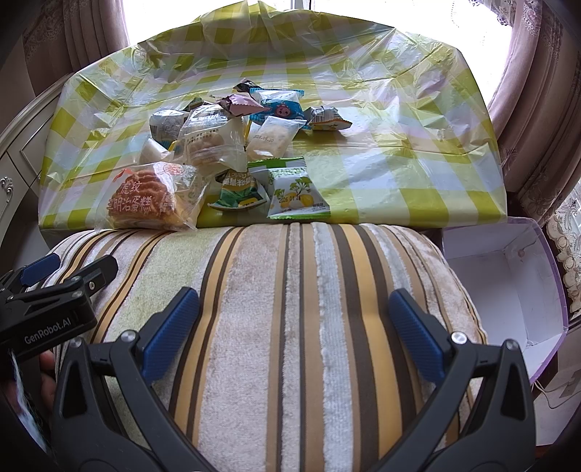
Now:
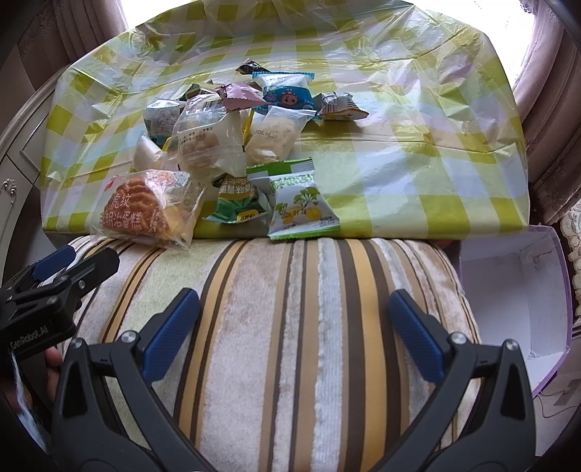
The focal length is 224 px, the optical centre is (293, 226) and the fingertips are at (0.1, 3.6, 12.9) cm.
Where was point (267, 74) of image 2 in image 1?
[262, 90]
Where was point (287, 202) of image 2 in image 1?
[284, 188]
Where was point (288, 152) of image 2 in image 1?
[282, 154]
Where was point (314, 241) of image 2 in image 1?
[308, 225]
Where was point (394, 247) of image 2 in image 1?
[387, 233]
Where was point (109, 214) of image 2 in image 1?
[118, 199]
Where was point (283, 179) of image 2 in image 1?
[280, 171]
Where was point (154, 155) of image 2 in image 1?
[161, 154]
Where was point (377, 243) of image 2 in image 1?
[370, 229]
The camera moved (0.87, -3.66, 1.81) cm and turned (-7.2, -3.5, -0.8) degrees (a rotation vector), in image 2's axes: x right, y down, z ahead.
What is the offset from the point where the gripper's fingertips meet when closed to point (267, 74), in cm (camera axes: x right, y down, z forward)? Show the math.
Match in image 1: (262, 90)
Lens distortion: too large to triangulate
Estimated depth ≈ 22.5 cm
Right of the camera ≈ -3.2 cm
Down from the camera ≈ -18.5 cm
Offset = (right, down, depth) - fingertips = (-3.2, -18.5, 22.5) - (0.1, 3.6, 12.9) = (-3.3, -22.1, 9.6) cm
Would the fingertips close on that exact spot? no
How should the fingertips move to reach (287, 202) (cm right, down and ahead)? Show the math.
Match in image 1: (284, 188)
Lens distortion: small
Without the rotation = (284, 188) rotated by (7.2, 3.5, 0.8) degrees = (298, 158)
Disparity in y = 158 - 202 = -44 px
Pixels from centre = 158 - 226 = -68 px
Depth = (focal length × move down - pixels from centre × move ahead) / disparity = (224 × (-3.66) - (-68) × 1.81) / (-44) = (-819.84 - (-123.08)) / (-44) = -696.76 / (-44) = 15.8 cm
Right of the camera = (x - centre x) × depth / focal length = (287 - 293) × 15.8 / 224 = -0.4 cm
Down from the camera = (y - centre y) × depth / focal length = (202 - 226) × 15.8 / 224 = -1.7 cm
Offset = (right, down, depth) - fingertips = (-0.4, -1.7, 15.8) - (0.1, 3.6, 12.9) = (-0.5, -5.3, 2.9) cm
Would the fingertips close on that exact spot? no
